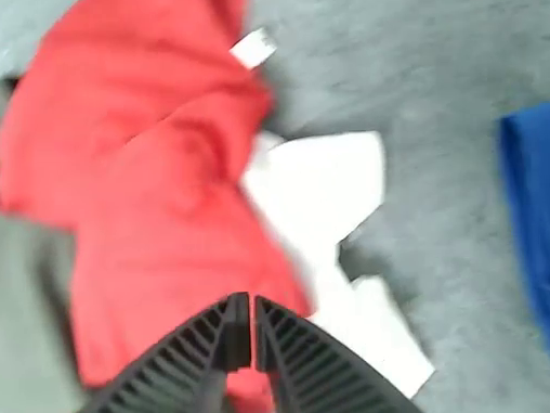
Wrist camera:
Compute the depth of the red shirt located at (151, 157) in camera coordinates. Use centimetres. It's about 20.0 centimetres away.
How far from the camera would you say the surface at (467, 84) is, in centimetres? It's about 24.9 centimetres away.
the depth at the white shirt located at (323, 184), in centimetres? Roughly 23.2 centimetres.
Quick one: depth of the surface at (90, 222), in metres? I'd say 0.224 metres.
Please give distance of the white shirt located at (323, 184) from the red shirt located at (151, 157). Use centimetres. I'd say 8.1 centimetres.
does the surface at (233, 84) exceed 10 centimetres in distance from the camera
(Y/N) Y
